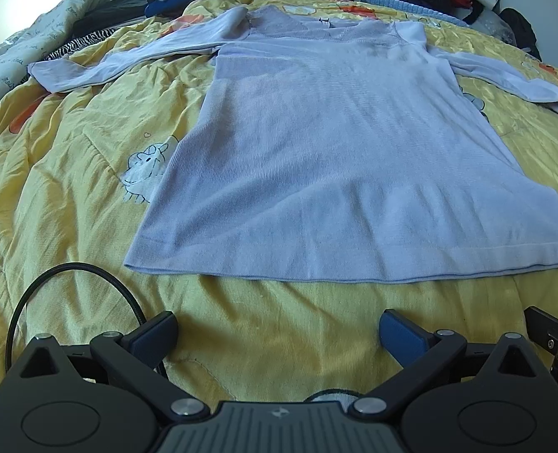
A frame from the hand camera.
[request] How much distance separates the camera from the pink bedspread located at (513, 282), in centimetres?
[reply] This image doesn't seem to have a pink bedspread in it.
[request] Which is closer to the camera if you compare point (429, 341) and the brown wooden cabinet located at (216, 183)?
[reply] I can't answer that: there isn't a brown wooden cabinet in the photo.
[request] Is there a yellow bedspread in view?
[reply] Yes.
